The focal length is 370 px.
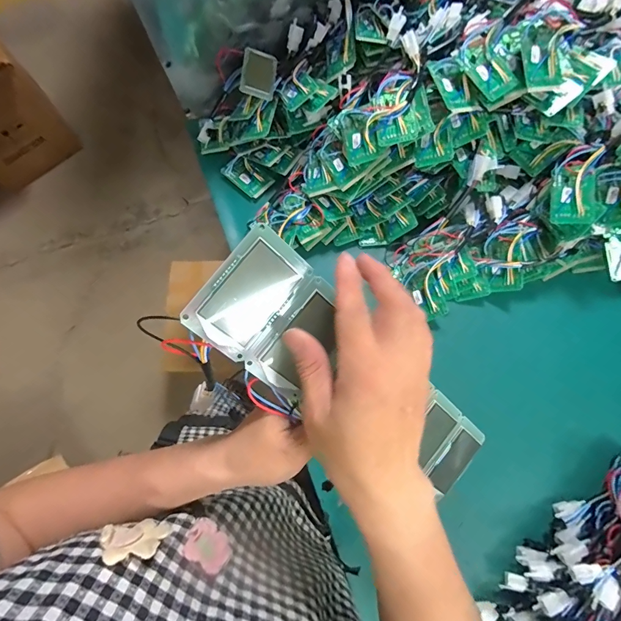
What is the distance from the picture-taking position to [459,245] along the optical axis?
19.99 inches

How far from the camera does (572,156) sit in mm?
481

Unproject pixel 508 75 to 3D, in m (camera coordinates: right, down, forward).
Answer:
(0.249, -0.295, 0.464)

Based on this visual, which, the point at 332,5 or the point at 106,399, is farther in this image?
the point at 106,399

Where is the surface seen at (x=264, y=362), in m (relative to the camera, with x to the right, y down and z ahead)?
(-0.029, 0.032, 0.232)

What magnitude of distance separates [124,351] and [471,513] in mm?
1405

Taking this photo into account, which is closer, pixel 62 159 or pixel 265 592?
pixel 265 592

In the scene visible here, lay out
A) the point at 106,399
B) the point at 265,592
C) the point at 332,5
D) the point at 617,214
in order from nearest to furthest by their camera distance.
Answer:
the point at 265,592 → the point at 617,214 → the point at 332,5 → the point at 106,399

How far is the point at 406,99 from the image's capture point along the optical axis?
1.529ft

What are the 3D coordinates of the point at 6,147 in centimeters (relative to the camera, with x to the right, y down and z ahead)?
(-116.9, -62.6, 141.9)

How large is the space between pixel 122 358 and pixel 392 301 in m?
1.532

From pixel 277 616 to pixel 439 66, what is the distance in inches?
23.69

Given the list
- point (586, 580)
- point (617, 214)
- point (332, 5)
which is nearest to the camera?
point (586, 580)

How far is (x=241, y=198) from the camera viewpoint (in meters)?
0.611

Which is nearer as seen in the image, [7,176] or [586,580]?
[586,580]

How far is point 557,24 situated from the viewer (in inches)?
18.21

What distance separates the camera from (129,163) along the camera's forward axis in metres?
1.561

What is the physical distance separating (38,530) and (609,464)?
62.9cm

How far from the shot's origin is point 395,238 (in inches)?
22.05

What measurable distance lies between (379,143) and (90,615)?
1.690 feet

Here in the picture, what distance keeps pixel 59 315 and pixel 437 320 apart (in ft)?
4.924

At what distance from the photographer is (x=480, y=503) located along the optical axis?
488mm

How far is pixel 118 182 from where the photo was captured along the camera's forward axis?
1525mm
